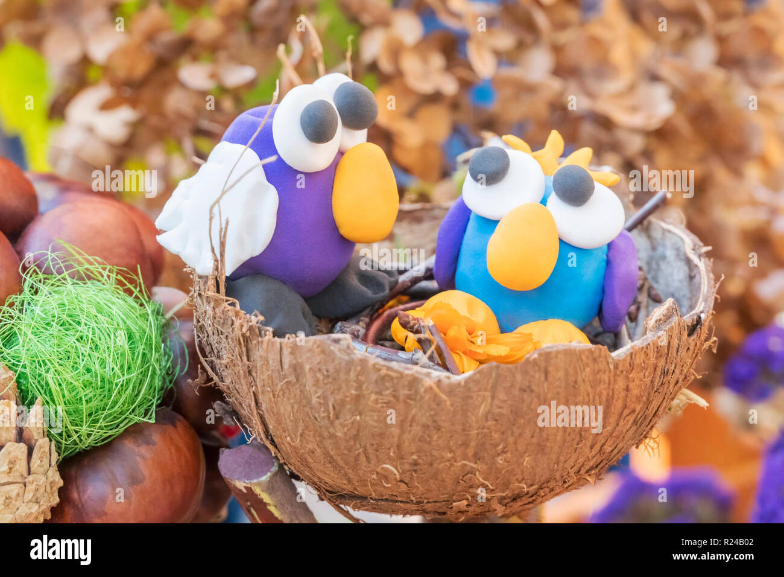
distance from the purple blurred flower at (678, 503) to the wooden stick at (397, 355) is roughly 14.7 cm
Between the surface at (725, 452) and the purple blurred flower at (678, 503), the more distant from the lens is the surface at (725, 452).
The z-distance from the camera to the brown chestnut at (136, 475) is 21.0 cm.
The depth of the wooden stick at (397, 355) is 20.7 cm.
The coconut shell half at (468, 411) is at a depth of 18.7 cm.
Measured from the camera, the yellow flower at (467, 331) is 21.7 cm away.
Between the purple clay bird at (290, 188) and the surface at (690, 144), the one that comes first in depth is the purple clay bird at (290, 188).
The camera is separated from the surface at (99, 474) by 20.9 cm.
